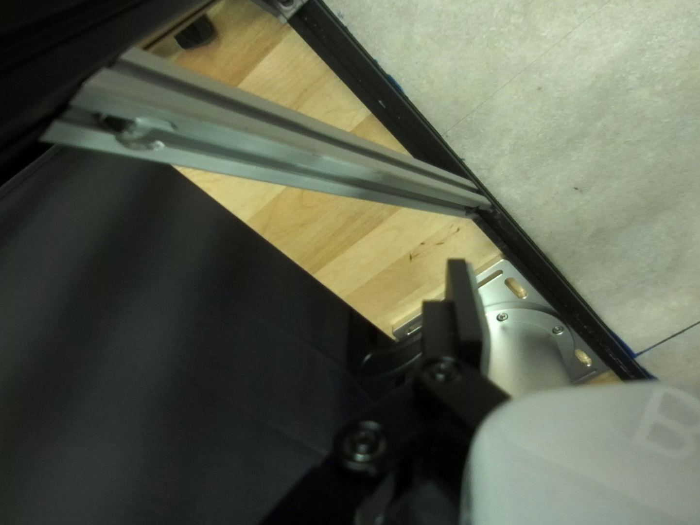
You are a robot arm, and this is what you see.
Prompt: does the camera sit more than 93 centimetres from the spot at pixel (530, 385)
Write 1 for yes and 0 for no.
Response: 0

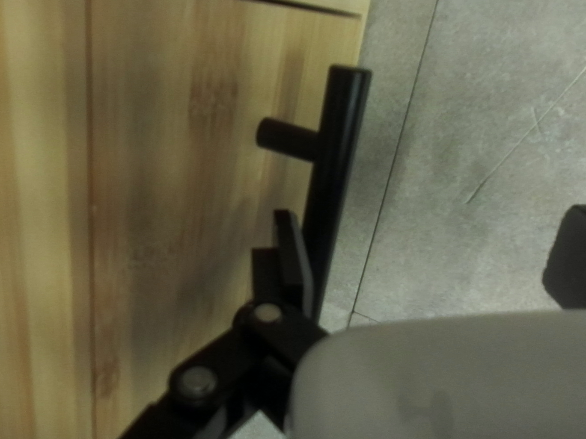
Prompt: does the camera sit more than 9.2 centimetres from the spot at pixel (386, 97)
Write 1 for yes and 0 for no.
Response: 1

